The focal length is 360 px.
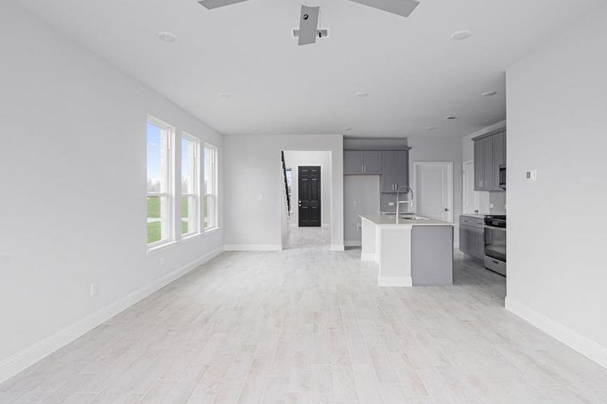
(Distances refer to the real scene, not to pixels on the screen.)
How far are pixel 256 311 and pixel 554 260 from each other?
279cm

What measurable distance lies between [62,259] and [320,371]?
2.25 m

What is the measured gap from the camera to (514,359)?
2.53 meters

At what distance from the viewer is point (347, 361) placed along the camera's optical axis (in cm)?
254

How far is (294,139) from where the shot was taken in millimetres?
7753

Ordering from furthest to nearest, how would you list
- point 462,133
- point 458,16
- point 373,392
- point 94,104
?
point 462,133, point 94,104, point 458,16, point 373,392

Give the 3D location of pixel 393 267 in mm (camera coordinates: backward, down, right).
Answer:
(-4700, 869, 1204)

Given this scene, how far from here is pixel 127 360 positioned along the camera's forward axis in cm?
261

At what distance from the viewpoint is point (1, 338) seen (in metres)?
2.36

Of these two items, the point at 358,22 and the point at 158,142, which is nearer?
the point at 358,22

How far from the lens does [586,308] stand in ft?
8.56

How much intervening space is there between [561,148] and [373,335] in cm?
220

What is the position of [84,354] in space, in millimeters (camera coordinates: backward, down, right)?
(-2735, 1155, -1655)

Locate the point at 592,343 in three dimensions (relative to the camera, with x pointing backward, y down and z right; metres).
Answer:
(-2.53, 1.03, 2.11)

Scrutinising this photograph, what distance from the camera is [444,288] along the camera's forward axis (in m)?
4.53

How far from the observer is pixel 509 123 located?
3647mm

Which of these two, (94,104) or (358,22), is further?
(94,104)

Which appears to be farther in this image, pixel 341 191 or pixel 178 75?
pixel 341 191

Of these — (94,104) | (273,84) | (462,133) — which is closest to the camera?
(94,104)

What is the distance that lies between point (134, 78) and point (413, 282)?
4.19 metres

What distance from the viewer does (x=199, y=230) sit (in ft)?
20.9

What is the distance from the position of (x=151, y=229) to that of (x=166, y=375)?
2.93 metres

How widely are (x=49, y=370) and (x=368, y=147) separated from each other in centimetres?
716
